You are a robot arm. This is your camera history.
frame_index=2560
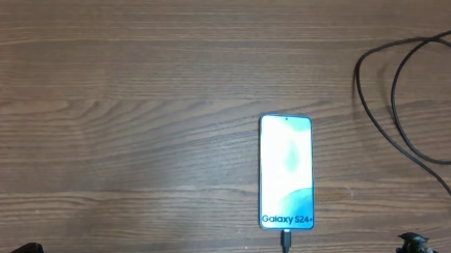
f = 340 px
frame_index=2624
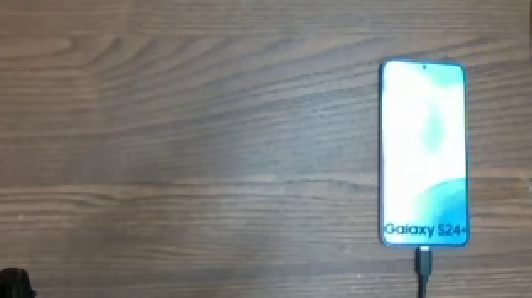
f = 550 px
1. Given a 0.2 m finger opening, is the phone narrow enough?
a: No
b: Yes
b
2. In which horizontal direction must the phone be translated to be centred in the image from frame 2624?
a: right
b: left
b
